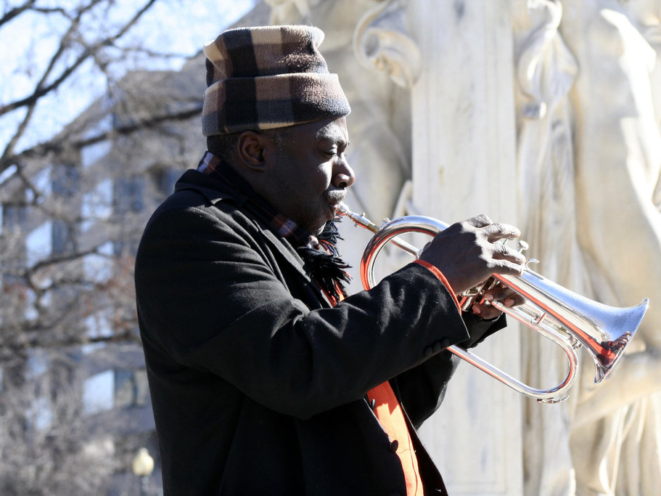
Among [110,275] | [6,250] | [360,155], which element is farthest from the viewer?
[110,275]

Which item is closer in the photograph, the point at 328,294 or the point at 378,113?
the point at 328,294

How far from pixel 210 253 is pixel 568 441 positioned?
11.5 ft

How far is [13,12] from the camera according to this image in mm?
12489

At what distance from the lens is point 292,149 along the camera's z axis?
279cm

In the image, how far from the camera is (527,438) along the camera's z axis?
5442 mm

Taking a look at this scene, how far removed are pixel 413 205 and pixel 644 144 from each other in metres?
1.17

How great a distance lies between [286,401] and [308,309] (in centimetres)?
26

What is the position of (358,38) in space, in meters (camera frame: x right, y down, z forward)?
(0.14, -1.01, 5.65)

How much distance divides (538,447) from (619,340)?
8.26 ft

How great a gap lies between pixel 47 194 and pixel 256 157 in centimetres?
1246

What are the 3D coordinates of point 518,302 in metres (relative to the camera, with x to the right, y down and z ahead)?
(0.48, 0.14, 2.96)

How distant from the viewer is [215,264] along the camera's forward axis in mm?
2538

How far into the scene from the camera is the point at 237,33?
110 inches

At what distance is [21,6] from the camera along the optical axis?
12.5 m

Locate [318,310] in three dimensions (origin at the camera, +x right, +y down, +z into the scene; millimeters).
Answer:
(-27, 135, 2523)

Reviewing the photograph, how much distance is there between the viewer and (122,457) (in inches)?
859

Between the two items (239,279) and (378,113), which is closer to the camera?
(239,279)

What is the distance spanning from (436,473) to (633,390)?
2.95 metres

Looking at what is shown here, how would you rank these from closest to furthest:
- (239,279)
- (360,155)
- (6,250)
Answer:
(239,279) → (360,155) → (6,250)

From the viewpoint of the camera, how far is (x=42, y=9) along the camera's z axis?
41.6 feet

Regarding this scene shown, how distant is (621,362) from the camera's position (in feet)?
18.0

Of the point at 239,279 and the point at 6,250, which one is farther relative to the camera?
the point at 6,250
